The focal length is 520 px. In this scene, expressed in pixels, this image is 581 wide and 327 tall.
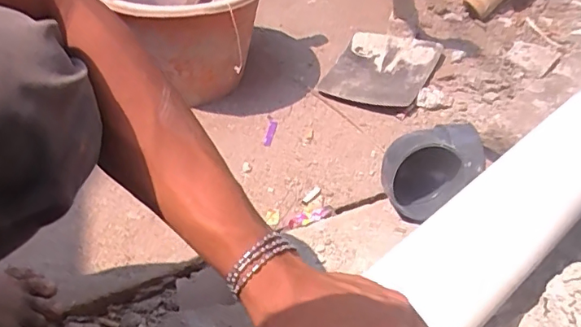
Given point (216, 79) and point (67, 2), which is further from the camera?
point (216, 79)

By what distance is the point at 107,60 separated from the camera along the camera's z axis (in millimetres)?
337

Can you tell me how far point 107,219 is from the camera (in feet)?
2.232

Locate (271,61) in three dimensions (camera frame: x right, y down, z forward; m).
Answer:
(-0.034, -0.182, 0.931)

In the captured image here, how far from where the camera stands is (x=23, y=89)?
0.262 meters

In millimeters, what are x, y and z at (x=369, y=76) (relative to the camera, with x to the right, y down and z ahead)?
(135, -149, 898)

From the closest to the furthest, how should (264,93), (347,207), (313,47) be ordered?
(347,207) → (264,93) → (313,47)

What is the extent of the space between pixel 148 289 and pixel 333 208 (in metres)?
0.253

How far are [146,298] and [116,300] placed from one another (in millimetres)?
34

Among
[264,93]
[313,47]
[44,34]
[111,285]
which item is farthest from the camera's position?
[313,47]

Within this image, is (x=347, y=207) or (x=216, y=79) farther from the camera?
(x=216, y=79)

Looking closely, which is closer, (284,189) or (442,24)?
(284,189)

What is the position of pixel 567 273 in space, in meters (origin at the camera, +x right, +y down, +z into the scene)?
(0.220, 0.087, 0.414)

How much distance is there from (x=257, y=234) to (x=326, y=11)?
0.779 m

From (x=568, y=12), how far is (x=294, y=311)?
983 mm

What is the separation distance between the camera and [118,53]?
0.341 metres

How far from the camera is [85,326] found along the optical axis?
59.2 centimetres

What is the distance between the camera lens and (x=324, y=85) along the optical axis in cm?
85.7

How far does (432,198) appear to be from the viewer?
2.095 feet

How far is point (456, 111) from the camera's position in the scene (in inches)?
32.62

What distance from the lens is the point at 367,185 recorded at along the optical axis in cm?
71.6

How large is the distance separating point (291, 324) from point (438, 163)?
1.211ft

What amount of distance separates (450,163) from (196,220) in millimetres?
378
